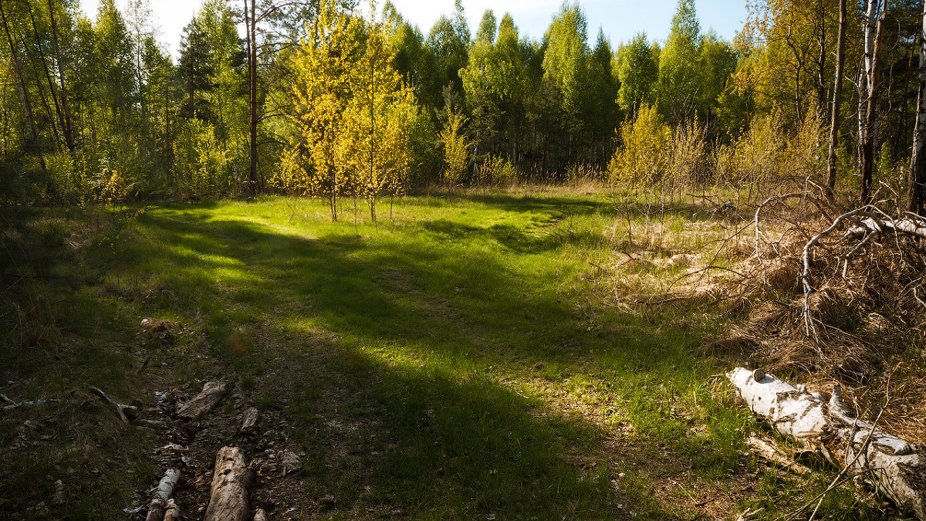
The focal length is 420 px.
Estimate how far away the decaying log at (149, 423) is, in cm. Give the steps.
Edges: (136, 422), (166, 425)
Actual span: about 28.3 cm
Apparent span = sqrt((166 - 136)^2 + (425 - 422)^2) = 30 px
Depth = focal length * actual span / apparent span = 420 * 28.3 / 30 = 396.2 cm
